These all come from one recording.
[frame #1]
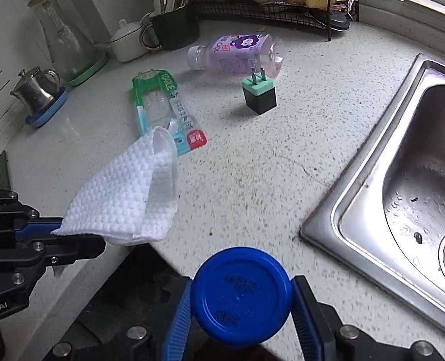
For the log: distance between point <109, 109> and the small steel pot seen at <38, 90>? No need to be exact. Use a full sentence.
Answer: Measured point to point, point <109, 109> and the small steel pot seen at <38, 90> are 0.24 m apart.
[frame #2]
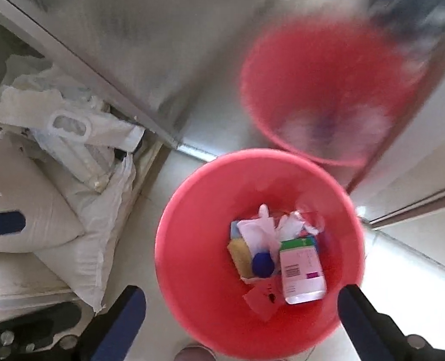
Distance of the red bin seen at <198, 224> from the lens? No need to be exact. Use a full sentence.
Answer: The camera sees the red bin seen at <198, 224> at a depth of 0.38 m.
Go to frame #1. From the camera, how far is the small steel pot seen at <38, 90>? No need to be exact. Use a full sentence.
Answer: The small steel pot seen at <38, 90> is at a depth of 0.45 m.
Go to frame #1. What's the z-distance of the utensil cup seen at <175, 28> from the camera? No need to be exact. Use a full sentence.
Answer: The depth of the utensil cup seen at <175, 28> is 0.45 m.
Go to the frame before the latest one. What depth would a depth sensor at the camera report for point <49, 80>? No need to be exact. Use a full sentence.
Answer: Relative to the camera, point <49, 80> sits at a depth of 0.46 m.
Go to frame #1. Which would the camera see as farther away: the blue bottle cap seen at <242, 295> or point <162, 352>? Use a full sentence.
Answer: Of the blue bottle cap seen at <242, 295> and point <162, 352>, the one sitting further away is the blue bottle cap seen at <242, 295>.
